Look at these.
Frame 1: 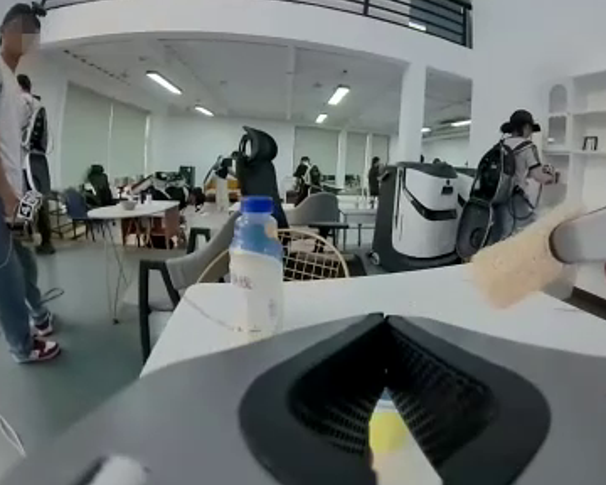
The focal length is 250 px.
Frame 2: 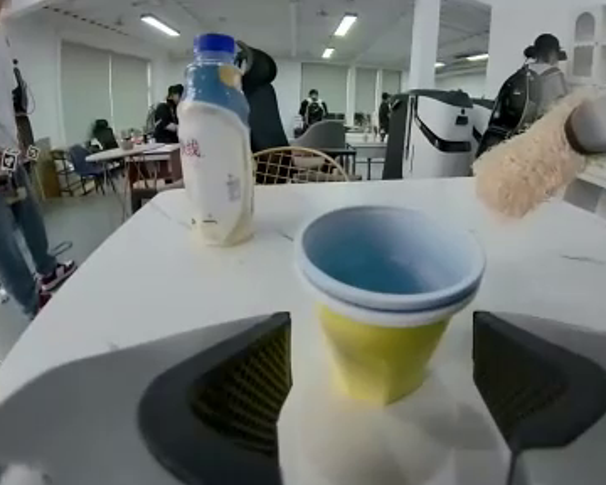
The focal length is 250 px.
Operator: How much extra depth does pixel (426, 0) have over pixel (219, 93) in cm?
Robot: 152.0 centimetres
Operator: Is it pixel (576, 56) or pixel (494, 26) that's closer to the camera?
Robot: pixel (576, 56)
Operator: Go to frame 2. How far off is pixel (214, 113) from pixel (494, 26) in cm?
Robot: 348.0 centimetres
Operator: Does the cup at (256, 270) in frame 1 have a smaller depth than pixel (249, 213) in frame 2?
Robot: no
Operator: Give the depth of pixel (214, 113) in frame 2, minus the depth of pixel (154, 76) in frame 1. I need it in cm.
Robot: -317.2 centimetres
